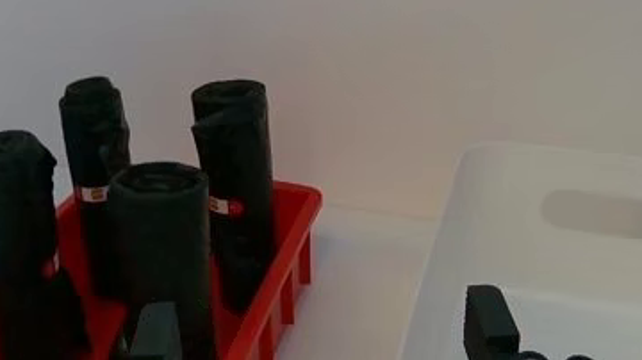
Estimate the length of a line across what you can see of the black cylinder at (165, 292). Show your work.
Physical size ≈ 4.2 cm
Endpoints: (123, 294), (208, 290)
Apparent size = sqrt((208 - 123)^2 + (294 - 290)^2) = 85 px
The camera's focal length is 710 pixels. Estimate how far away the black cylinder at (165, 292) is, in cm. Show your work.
Distance from the camera = focal length * physical size / apparent size = 710 * 4.2 / 85 = 35.1 cm
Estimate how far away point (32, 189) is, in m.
0.369
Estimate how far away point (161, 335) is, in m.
0.156
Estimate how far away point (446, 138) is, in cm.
57.8
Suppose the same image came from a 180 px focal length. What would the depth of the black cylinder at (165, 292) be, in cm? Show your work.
Distance from the camera = focal length * physical size / apparent size = 180 * 4.2 / 85 = 8.9 cm
